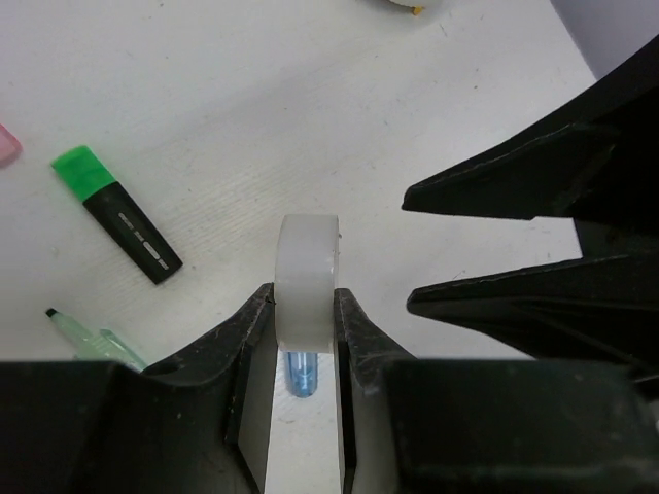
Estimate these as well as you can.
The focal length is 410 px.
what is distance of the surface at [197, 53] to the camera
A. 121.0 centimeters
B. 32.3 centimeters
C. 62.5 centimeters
B.

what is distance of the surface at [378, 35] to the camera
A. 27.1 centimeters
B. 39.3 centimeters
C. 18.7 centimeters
B.

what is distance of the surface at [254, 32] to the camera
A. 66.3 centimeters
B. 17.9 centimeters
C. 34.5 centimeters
C.

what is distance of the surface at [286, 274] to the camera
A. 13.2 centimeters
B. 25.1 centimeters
A.

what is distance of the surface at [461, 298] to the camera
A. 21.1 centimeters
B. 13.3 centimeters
B.

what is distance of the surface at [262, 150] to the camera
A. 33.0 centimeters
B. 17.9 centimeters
A.

